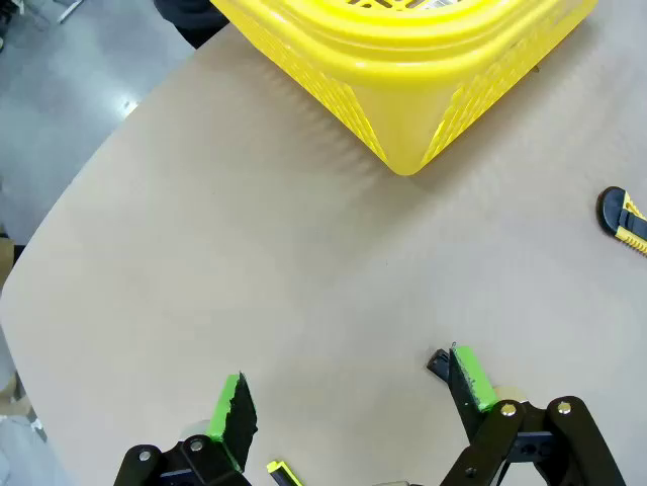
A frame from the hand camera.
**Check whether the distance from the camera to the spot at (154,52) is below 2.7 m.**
yep

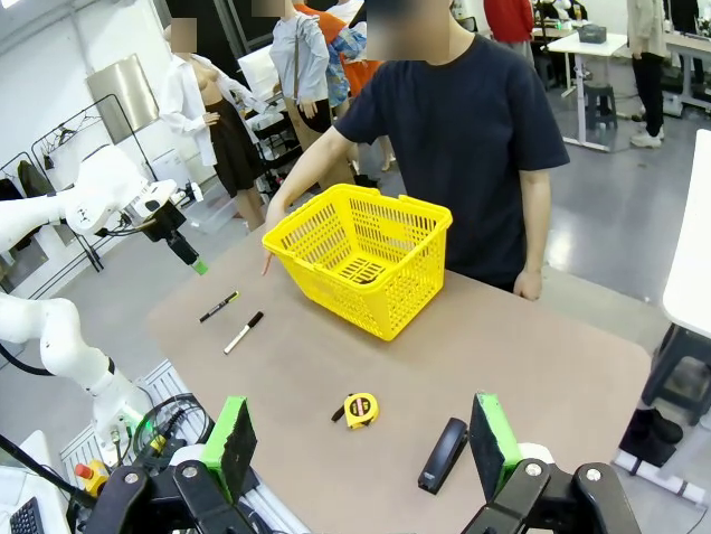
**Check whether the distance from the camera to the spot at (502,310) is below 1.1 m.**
yep

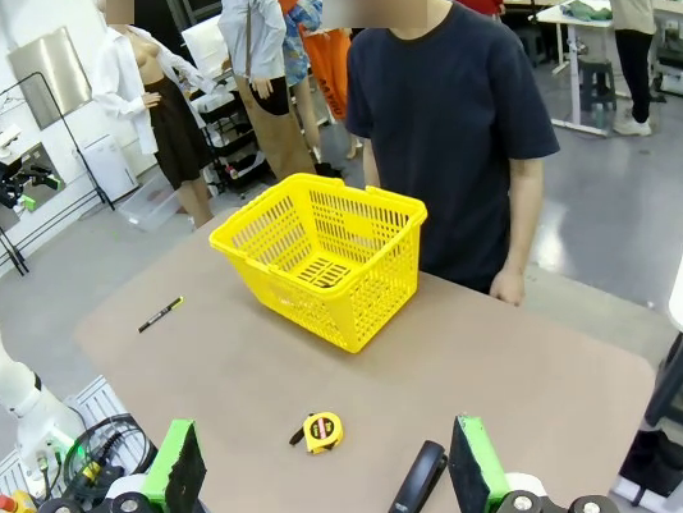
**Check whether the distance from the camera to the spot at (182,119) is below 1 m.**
nope

